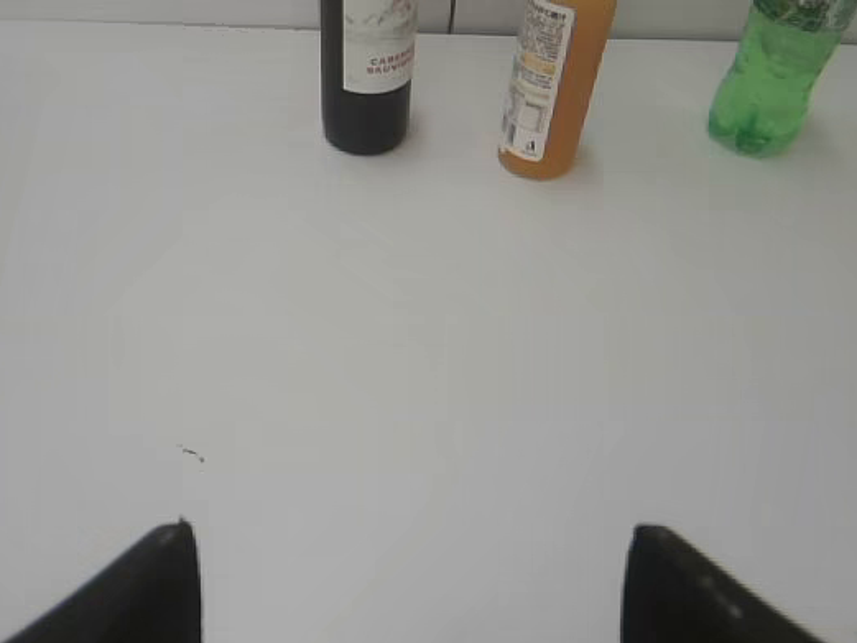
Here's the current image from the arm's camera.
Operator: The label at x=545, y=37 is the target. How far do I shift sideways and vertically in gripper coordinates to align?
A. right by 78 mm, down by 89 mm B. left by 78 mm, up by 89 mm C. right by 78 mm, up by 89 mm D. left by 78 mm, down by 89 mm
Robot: C.
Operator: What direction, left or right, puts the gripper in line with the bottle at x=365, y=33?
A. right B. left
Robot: B.
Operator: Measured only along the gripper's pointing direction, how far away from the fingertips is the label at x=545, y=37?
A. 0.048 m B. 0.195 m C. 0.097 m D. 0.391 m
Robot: D.
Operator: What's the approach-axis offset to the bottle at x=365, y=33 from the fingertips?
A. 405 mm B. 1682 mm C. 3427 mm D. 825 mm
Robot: A.
